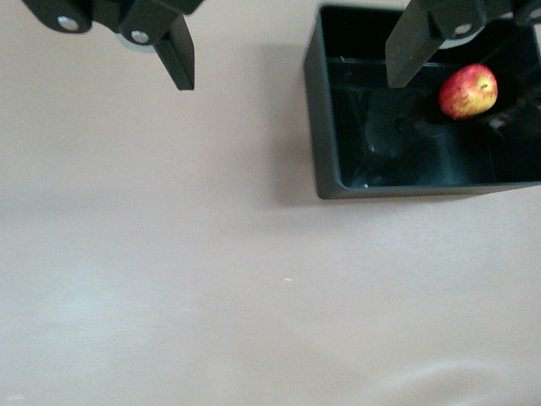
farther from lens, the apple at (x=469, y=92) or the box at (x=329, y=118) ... the apple
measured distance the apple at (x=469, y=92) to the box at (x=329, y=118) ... 249 mm
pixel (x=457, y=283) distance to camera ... 475 mm
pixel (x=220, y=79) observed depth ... 473 mm
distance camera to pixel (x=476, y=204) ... 505 mm
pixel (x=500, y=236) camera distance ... 501 mm
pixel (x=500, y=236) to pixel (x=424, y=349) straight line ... 214 mm
